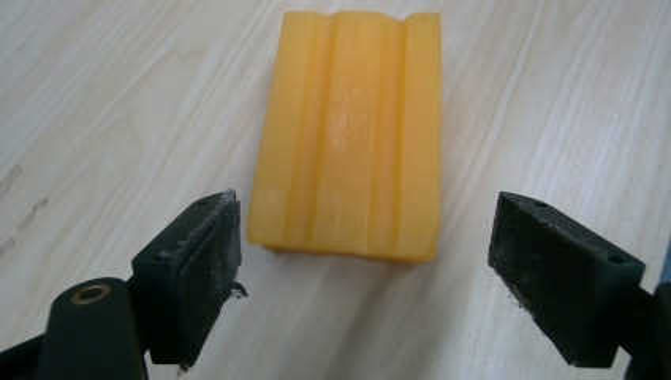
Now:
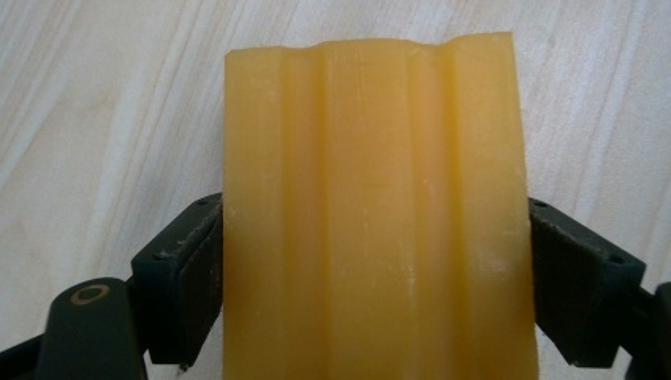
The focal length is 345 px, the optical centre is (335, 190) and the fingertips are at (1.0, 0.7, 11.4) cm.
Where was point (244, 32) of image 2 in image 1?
[303, 4]
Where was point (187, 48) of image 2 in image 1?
[260, 21]
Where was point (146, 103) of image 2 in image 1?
[225, 54]
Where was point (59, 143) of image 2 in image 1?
[164, 74]
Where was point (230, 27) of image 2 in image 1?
[294, 2]
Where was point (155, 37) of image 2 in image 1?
[244, 9]
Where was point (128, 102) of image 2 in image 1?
[214, 53]
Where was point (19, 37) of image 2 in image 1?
[157, 11]
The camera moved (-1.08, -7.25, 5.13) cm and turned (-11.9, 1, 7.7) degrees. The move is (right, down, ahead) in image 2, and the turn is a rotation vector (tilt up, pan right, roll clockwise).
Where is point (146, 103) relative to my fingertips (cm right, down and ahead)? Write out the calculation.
Same point in image 1: (225, 54)
Lens distortion: small
Corrected for the turn = (225, 54) rotated by (11.9, -1, -7.7) degrees = (181, -19)
Shift in y = -19 - 103 = -122 px
Pixels from centre = -19 - 190 = -209 px
Depth = (focal length * move down - pixels from centre * move ahead) / shift = (345 * (-7.25) - (-209) * 5.13) / (-122) = (-2501.25 - (-1072.17)) / (-122) = -1429.08 / (-122) = 11.7 cm
Right of the camera = (x - centre x) * depth / focal length = (146 - 335) * 11.7 / 345 = -6.4 cm
Down from the camera = (y - centre y) * depth / focal length = (103 - 190) * 11.7 / 345 = -3.0 cm
From the fingertips = (right, down, depth) - fingertips = (-6.4, -3.0, 11.7) - (1.0, 0.7, 11.4) = (-7.4, -3.7, 0.3) cm
Would the fingertips close on that exact spot? no
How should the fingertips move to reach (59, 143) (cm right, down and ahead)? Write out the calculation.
Same point in image 1: (164, 74)
Lens distortion: small
Corrected for the turn = (164, 74) rotated by (11.9, -1, -7.7) degrees = (120, 14)
Shift in y = 14 - 143 = -129 px
Pixels from centre = 14 - 190 = -176 px
Depth = (focal length * move down - pixels from centre * move ahead) / shift = (345 * (-7.25) - (-176) * 5.13) / (-129) = (-2501.25 - (-902.88)) / (-129) = -1598.37 / (-129) = 12.4 cm
Right of the camera: about -10.1 cm
Down from the camera: about -1.7 cm
From the fingertips = (right, down, depth) - fingertips = (-10.1, -1.7, 12.4) - (1.0, 0.7, 11.4) = (-11.1, -2.4, 1.0) cm
Would the fingertips close on that exact spot? no
